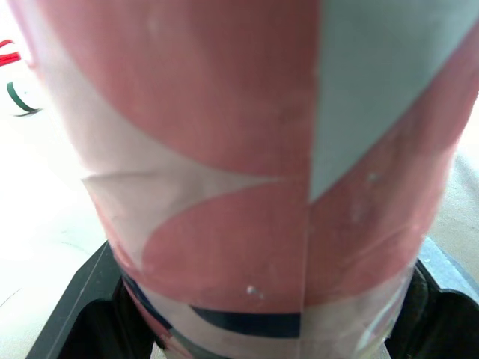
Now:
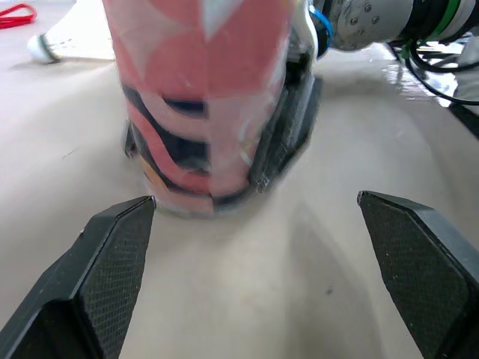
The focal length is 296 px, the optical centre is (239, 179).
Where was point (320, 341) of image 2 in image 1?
out of view
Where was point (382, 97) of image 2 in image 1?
out of view
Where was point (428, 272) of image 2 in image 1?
on the gripper
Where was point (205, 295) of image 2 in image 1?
out of view
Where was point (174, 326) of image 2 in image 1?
out of view
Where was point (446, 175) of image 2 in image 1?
out of view
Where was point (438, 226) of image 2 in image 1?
out of view
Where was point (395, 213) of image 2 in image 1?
on the gripper
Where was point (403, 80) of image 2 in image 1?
out of view
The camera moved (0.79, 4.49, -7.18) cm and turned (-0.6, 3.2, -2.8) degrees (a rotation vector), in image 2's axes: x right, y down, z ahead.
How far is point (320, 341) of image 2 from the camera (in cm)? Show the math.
Same point in image 1: out of view, so can't triangulate
Estimated depth ≈ 8.7 cm
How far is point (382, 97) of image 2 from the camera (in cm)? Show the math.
Same point in image 1: out of view, so can't triangulate
Estimated depth ≈ 22.2 cm
